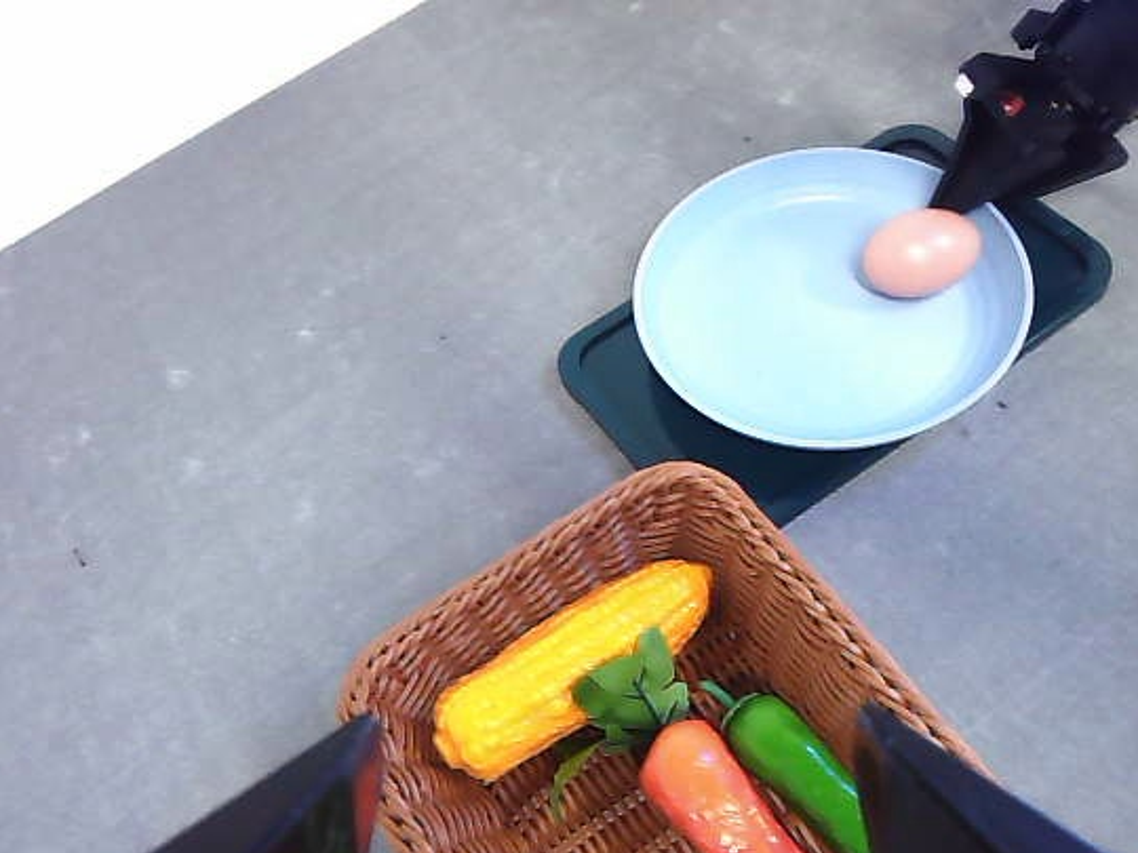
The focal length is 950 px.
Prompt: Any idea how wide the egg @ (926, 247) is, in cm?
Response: 5.8cm

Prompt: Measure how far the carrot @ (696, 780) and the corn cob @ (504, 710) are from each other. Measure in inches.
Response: 3.2in

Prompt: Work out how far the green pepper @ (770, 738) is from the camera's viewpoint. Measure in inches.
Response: 15.0in

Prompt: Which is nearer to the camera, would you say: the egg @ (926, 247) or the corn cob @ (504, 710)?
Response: the corn cob

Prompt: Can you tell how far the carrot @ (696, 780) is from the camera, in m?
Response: 0.373m

